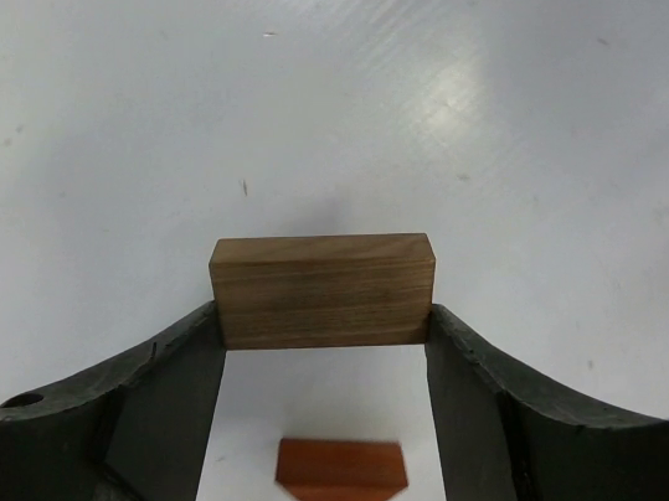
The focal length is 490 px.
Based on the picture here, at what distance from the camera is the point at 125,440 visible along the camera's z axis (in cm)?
8.1

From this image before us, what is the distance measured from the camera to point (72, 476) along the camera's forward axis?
0.066m

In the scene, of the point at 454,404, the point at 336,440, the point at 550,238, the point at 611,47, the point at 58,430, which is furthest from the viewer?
the point at 336,440

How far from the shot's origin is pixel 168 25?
179 millimetres

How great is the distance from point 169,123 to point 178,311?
0.264ft

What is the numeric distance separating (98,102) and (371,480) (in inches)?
7.66

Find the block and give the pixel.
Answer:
(323,290)

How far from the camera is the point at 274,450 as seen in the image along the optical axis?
0.239 metres

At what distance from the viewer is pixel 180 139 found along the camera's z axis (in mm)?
192

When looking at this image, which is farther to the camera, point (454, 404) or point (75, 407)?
point (454, 404)

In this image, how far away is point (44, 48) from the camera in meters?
0.181

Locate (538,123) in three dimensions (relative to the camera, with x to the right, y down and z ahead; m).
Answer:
(0.081, -0.050, 0.192)

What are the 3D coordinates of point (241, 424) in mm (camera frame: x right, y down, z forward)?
(-45, 84, 234)

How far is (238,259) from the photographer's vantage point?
127 millimetres

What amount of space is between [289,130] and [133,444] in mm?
135

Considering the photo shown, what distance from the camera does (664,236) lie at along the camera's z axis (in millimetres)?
207

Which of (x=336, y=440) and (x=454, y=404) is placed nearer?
(x=454, y=404)

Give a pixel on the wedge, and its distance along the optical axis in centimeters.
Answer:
(341, 480), 21.5 centimeters

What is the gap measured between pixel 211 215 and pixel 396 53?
0.096 meters
